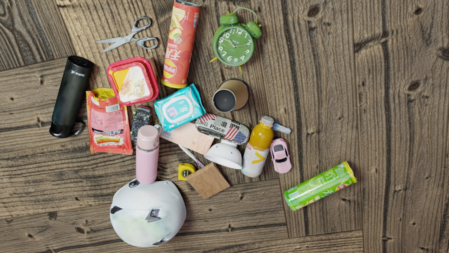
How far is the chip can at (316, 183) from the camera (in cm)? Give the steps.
Edge pixels: (286, 201), (352, 170)
Real span across the line of sight ≈ 22.7 cm
Apparent span = sqrt((352 - 286)^2 + (201 - 170)^2) = 73 px
Focal length ≈ 320 px
Distance = focal length * real span / apparent span = 320 * 22.7 / 73 = 99.5 cm
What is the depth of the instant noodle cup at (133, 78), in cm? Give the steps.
Edge pixels: (110, 84), (155, 72)
Real span across the line of sight ≈ 12.5 cm
Apparent span = sqrt((155 - 110)^2 + (84 - 72)^2) = 47 px
Distance = focal length * real span / apparent span = 320 * 12.5 / 47 = 85.1 cm
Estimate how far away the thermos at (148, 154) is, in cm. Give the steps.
Edge pixels: (148, 125), (146, 184)
Real span across the line of sight ≈ 17.6 cm
Apparent span = sqrt((148 - 146)^2 + (184 - 125)^2) = 59 px
Distance = focal length * real span / apparent span = 320 * 17.6 / 59 = 95.5 cm
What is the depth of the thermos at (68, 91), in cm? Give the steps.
Edge pixels: (80, 56), (63, 138)
Real span across the line of sight ≈ 24.0 cm
Apparent span = sqrt((80 - 63)^2 + (138 - 56)^2) = 84 px
Distance = focal length * real span / apparent span = 320 * 24.0 / 84 = 91.4 cm
